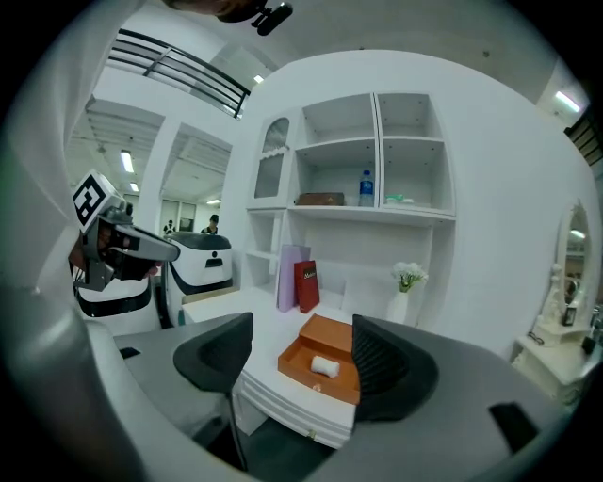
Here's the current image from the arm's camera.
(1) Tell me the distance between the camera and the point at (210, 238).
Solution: 1097 millimeters
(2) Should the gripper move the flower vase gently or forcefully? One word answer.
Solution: Gently
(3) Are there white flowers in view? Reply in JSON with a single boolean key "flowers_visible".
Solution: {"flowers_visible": true}
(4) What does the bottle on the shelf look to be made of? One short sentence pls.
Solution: The bottle looks like it's made of clear plastic.
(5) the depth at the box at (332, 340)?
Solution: 397 millimeters
